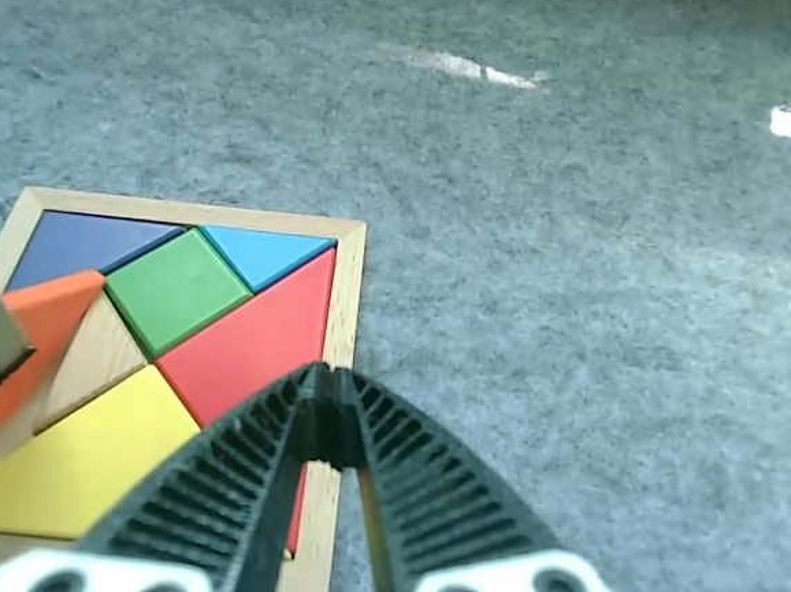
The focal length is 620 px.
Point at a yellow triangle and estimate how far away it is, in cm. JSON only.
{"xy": [54, 486], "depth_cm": 16.0}
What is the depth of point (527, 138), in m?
0.258
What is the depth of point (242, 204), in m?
0.229
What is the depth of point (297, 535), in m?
0.163
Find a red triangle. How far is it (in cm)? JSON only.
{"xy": [273, 335], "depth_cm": 18.9}
